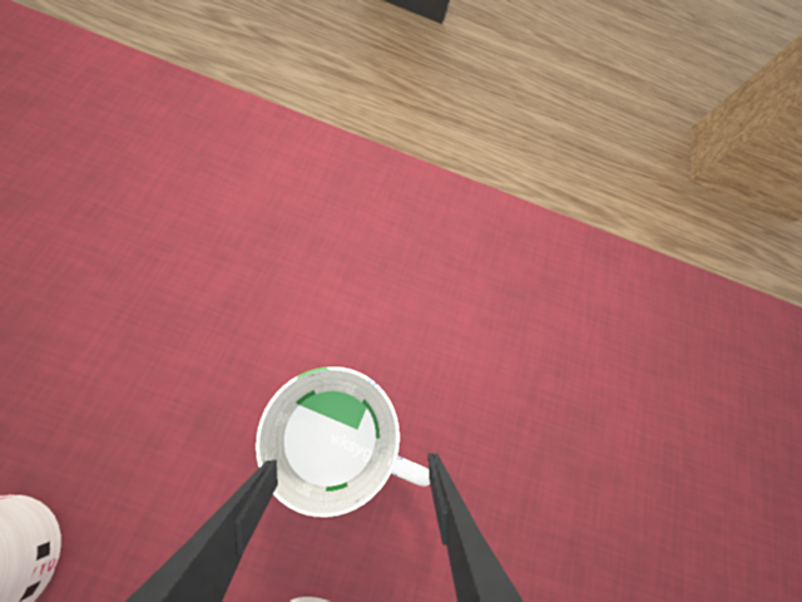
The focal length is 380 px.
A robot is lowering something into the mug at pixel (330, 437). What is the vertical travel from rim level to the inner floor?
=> 59 millimetres.
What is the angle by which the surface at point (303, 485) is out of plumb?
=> 9 degrees.
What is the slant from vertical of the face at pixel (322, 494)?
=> 7 degrees.
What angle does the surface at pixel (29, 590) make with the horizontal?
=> 90 degrees.
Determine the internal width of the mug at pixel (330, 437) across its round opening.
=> 74 millimetres.
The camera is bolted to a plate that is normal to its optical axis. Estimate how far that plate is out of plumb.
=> 69 degrees.
